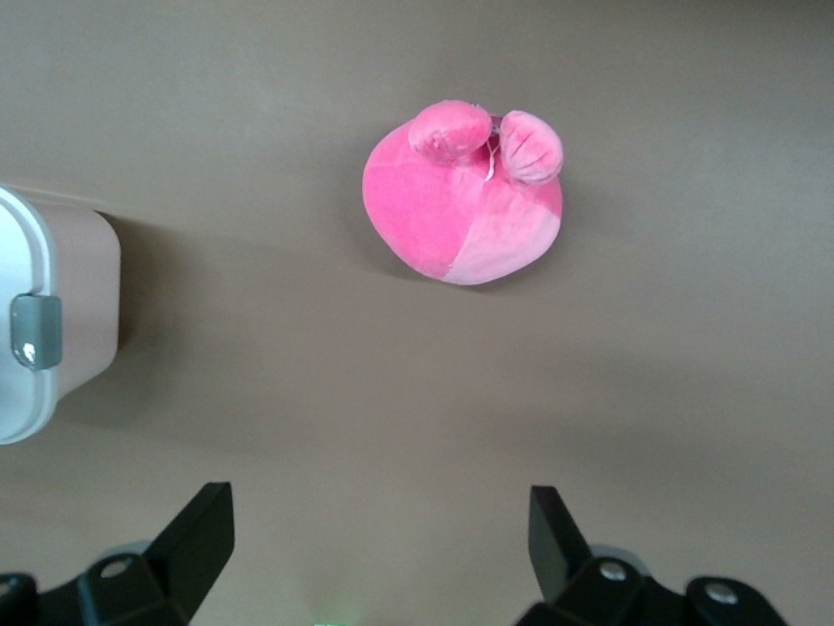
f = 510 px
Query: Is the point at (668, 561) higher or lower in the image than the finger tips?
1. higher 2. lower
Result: 2
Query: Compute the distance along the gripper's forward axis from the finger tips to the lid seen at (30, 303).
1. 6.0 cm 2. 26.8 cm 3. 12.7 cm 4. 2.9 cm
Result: 2
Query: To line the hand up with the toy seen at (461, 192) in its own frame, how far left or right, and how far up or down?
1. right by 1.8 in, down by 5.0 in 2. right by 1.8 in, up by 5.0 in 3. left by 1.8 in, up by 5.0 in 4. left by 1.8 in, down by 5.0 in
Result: 2
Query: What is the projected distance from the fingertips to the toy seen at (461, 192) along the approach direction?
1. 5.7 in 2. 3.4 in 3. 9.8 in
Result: 3
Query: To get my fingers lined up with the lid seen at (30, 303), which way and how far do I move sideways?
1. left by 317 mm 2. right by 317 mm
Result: 1
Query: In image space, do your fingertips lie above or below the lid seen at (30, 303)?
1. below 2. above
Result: 1
